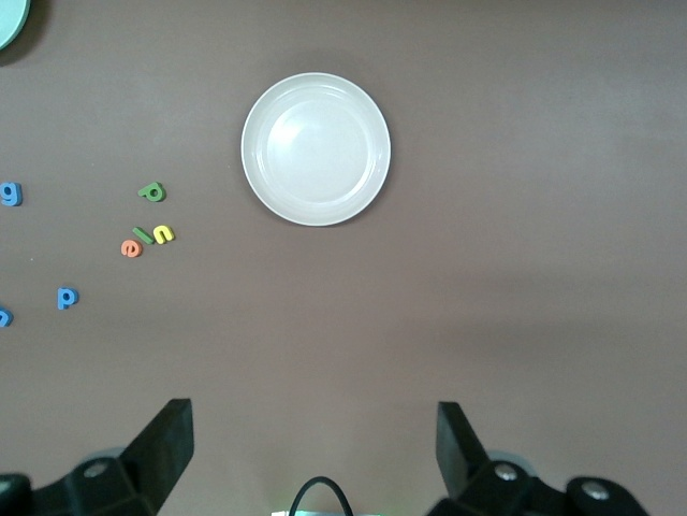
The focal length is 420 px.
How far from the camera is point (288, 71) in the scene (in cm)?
55.5

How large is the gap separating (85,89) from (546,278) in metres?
0.70

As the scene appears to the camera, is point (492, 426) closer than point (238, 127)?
No

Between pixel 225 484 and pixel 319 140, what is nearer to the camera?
pixel 319 140

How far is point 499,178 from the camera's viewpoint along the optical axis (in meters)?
0.58

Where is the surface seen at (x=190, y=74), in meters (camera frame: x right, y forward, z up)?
(-0.210, 0.557, 0.250)

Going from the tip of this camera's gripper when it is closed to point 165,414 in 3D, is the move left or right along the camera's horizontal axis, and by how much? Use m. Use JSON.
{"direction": "left", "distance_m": 0.048}

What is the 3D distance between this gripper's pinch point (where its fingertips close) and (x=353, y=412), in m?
0.52

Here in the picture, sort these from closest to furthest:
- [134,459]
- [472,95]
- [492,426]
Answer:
[134,459], [472,95], [492,426]

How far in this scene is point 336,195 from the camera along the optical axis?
583mm

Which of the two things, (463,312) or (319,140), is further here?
(463,312)

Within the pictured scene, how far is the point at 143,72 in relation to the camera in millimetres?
557

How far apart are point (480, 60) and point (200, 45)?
0.37 m

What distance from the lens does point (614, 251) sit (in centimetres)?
59.8

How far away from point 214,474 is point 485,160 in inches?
25.63

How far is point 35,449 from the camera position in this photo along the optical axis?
67.6 cm

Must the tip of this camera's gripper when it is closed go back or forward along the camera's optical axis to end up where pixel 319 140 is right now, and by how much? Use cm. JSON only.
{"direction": "forward", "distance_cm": 40.5}

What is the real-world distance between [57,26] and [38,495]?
0.65 m

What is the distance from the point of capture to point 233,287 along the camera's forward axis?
24.28 inches

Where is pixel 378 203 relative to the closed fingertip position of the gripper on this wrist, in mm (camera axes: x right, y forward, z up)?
(56, 425, 139)

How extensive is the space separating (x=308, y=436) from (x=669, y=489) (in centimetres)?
59.2

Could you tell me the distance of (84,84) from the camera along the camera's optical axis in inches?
22.11

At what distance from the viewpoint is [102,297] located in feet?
2.04

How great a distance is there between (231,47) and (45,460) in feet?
2.35

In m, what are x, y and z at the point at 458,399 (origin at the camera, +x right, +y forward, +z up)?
(0.176, 0.647, -0.218)

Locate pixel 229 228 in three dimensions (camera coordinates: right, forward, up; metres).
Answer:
(-0.169, 0.599, 0.045)

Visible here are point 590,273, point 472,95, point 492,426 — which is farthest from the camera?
point 492,426
